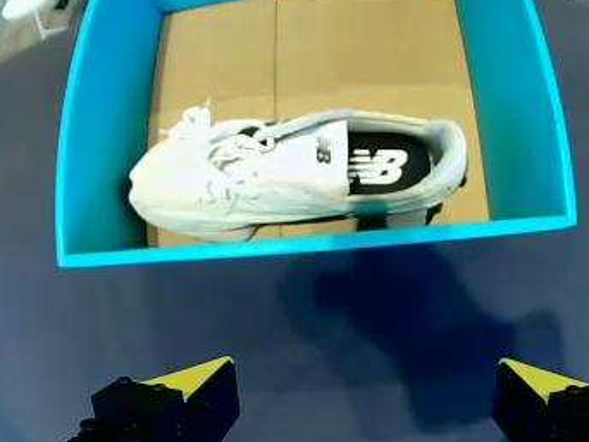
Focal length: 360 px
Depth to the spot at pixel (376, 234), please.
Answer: roughly 0.205 metres
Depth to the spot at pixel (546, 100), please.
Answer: roughly 0.205 metres
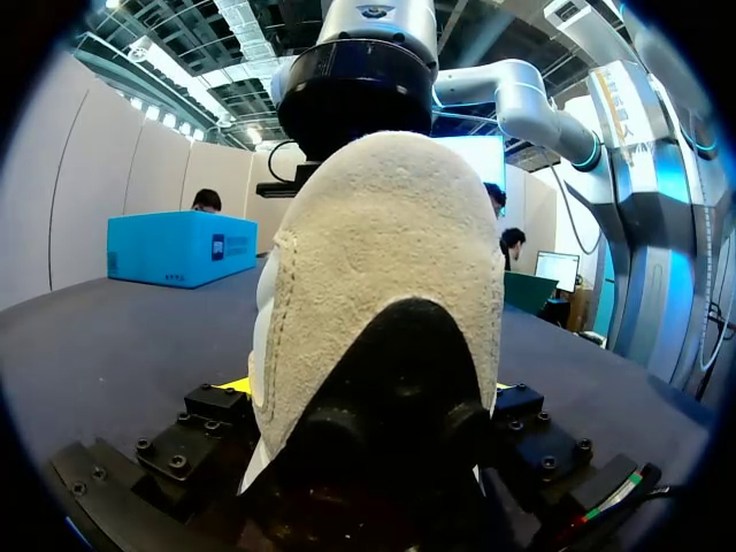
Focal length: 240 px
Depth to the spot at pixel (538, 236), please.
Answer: roughly 2.101 metres
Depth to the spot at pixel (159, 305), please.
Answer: roughly 0.251 metres
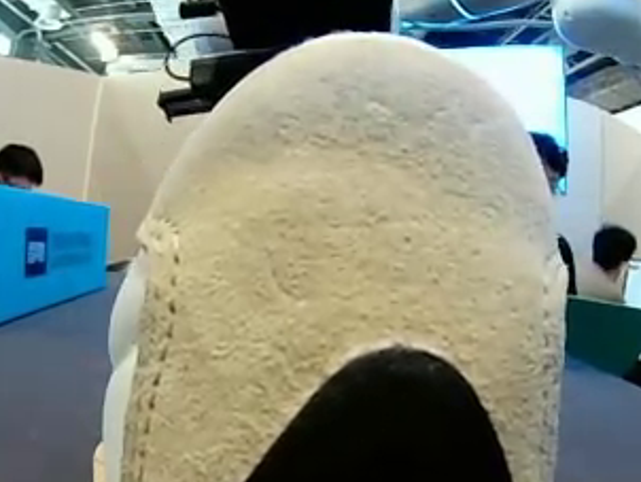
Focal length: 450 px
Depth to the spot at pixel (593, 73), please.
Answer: roughly 3.287 metres
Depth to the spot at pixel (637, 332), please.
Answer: roughly 0.824 metres
